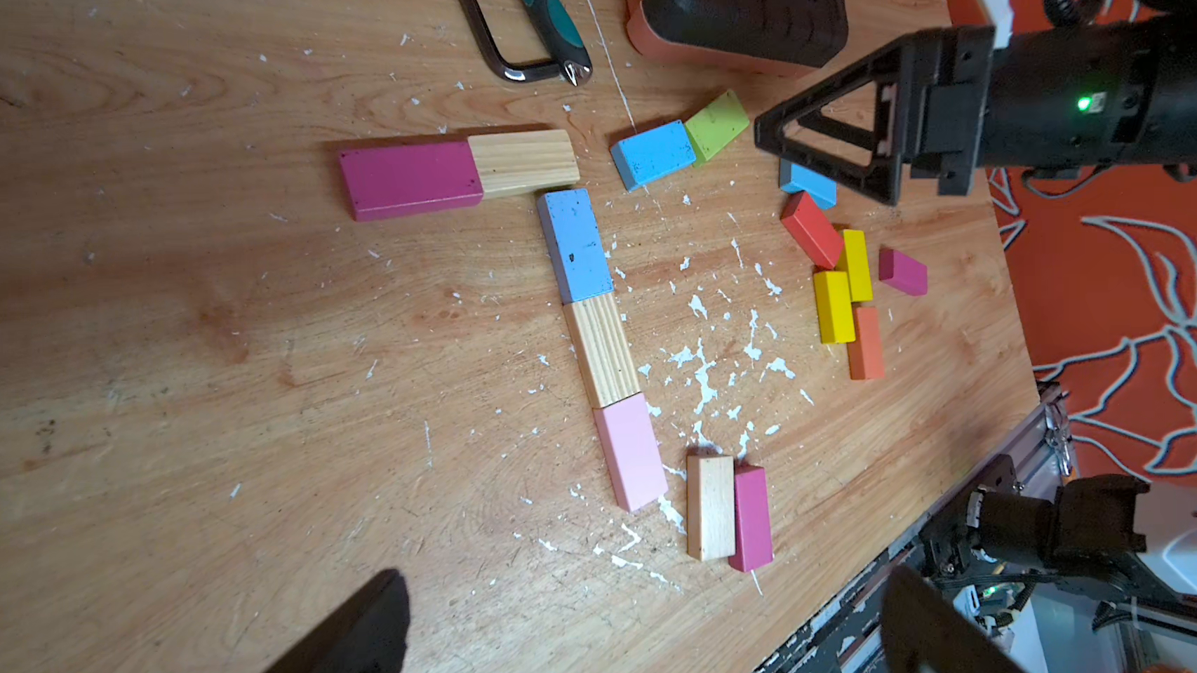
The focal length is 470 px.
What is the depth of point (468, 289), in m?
0.254
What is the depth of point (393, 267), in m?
0.236
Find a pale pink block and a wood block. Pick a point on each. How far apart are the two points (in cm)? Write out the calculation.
Pale pink block: at (620, 421), depth ≈ 27.8 cm
Wood block: at (592, 316), depth ≈ 27.6 cm
Offset across the image ≈ 6.0 cm
Depth offset = 27.8 - 27.6 = 0.2 cm
Straight-line distance = √(offset across the image² + depth offset²) = √(6.0² + 0.2²) = 6.0 cm
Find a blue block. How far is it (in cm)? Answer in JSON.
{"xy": [653, 155], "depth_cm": 31.5}
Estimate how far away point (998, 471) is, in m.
0.530
